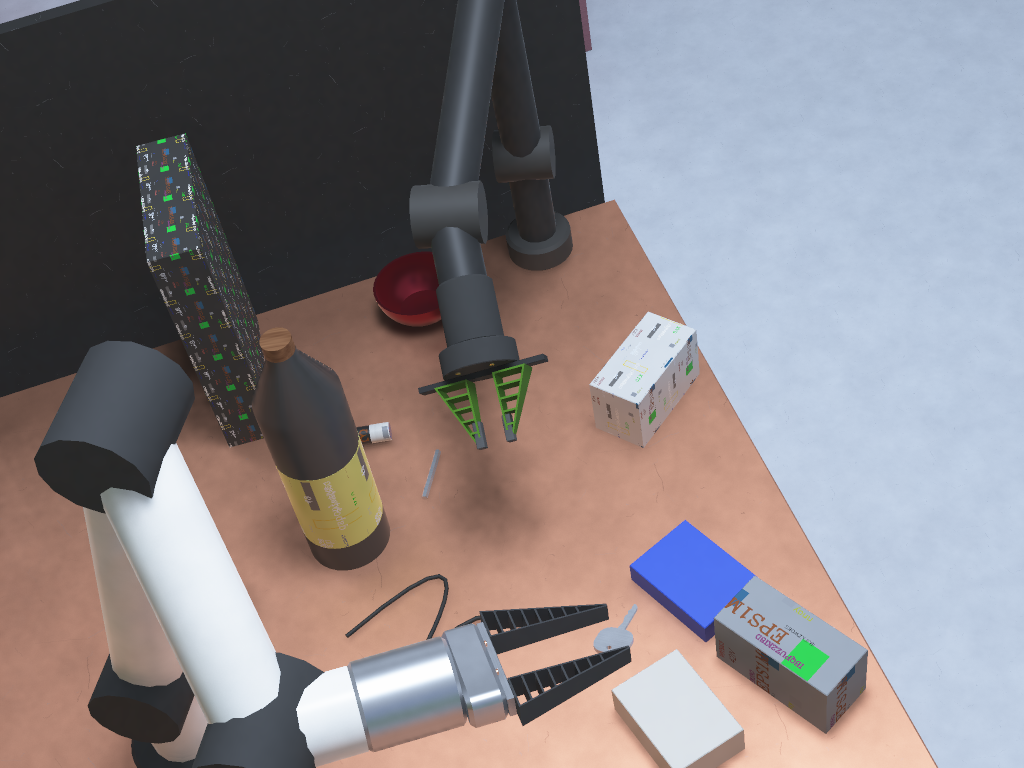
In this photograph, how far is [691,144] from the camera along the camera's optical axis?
2.96m

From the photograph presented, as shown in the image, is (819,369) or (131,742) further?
(819,369)

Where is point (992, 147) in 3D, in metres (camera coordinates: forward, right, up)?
(2.828, 0.904, 0.445)

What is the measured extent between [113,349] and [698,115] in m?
2.12

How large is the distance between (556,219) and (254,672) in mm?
907

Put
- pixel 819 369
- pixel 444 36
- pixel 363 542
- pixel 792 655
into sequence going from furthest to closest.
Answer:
pixel 819 369 > pixel 444 36 > pixel 363 542 > pixel 792 655

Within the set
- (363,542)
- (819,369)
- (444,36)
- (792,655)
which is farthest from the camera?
(819,369)

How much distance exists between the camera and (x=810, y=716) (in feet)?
4.54

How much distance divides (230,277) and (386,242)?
31.9 centimetres

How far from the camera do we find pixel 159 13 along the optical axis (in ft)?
5.38

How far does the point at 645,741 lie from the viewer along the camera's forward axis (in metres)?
1.38

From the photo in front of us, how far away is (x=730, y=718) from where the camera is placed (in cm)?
136.6

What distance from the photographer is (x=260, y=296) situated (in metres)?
1.96

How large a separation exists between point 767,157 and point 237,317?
4.989 feet

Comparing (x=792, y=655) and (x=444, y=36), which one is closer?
(x=792, y=655)

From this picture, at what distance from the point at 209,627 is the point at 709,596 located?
0.57 m

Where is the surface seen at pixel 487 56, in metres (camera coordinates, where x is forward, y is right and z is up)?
(1.486, -0.024, 0.324)

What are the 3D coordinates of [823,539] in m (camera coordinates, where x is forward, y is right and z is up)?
(2.301, 0.477, -0.238)

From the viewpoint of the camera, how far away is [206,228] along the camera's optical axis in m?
1.59

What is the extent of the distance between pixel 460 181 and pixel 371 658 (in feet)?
1.71

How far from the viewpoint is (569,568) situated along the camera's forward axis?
1.54 meters

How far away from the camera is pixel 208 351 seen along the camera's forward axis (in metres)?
1.61
